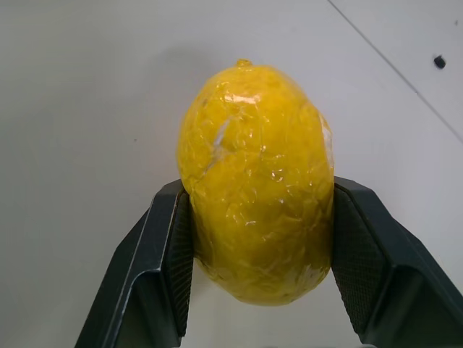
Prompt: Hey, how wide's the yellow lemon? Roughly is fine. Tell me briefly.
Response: Maybe 4 centimeters.

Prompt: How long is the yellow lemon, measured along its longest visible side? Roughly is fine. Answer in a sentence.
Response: I'd say 7 centimeters.

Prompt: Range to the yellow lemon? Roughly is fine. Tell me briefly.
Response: About 7 centimeters.

